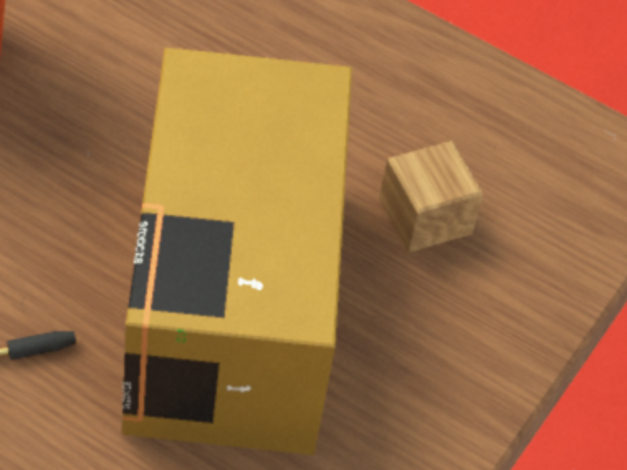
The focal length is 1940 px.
Quick one: depth of the box seen at (x=239, y=254)?
a. 18 inches
b. 38 inches
c. 26 inches
c
How far is the plug seen at (x=28, y=346) from the box seen at (x=239, y=254)?
a. 3 inches
b. 2 inches
c. 4 inches
c
Depth reading at the cube seen at (x=430, y=196)?
a. 17 inches
b. 29 inches
b
Is the camera more than 48 inches away from the spot at (x=148, y=368)?
a. No
b. Yes
a
Between the spot at (x=133, y=292) and the spot at (x=391, y=240), which is at greater depth?
a. the spot at (x=391, y=240)
b. the spot at (x=133, y=292)
a
Estimate the camera's range to the plug seen at (x=28, y=346).
a. 28 inches
b. 89 inches
c. 50 inches
a
Work out how far the spot at (x=225, y=199) is from the camera's viewpoint.
a. 255 inches
b. 27 inches
c. 120 inches
d. 56 inches
b
What is the distance between the spot at (x=133, y=292) and the cube seen at (x=430, y=196), measured point to point?
a. 6 inches
b. 12 inches
a
